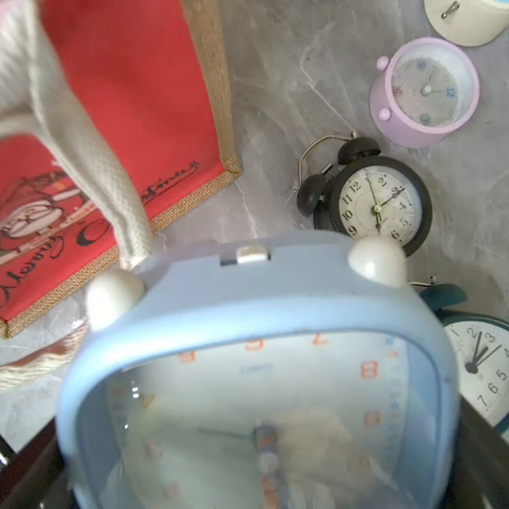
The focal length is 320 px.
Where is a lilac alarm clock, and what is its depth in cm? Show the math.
Pixel: (424, 93)
Edges: (399, 48), (445, 134)
Span in the image = sqrt((445 - 399)^2 + (134 - 48)^2) = 98 px
Real span ≈ 8.1 cm
Depth = focal length * real span / span in the image = 320 * 8.1 / 98 = 26.4 cm
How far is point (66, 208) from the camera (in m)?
0.197
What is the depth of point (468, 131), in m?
0.312
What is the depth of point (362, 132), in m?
0.311
